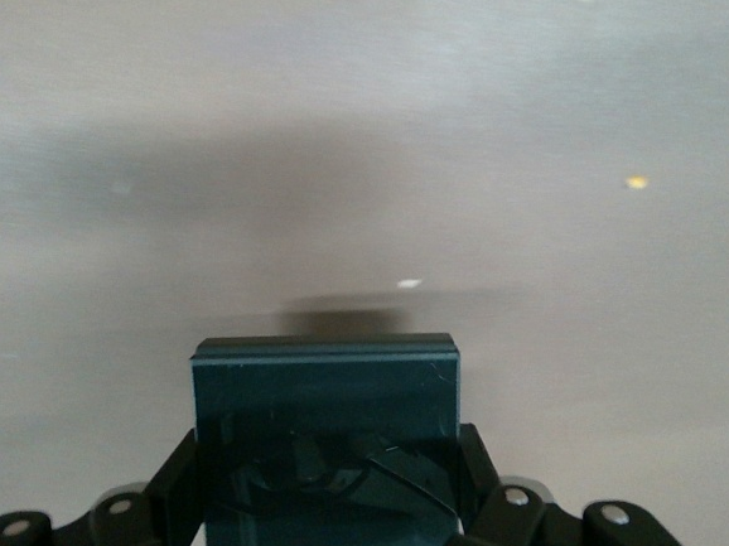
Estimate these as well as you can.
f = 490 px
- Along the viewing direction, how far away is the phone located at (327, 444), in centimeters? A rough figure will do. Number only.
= 13
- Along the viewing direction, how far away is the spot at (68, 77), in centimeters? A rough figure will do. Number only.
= 15
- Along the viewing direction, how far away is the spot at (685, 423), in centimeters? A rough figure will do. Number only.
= 20
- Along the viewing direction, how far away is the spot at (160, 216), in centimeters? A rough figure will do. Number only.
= 16
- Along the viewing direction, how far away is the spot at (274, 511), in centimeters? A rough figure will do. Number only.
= 13
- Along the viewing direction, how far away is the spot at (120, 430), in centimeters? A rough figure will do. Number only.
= 18
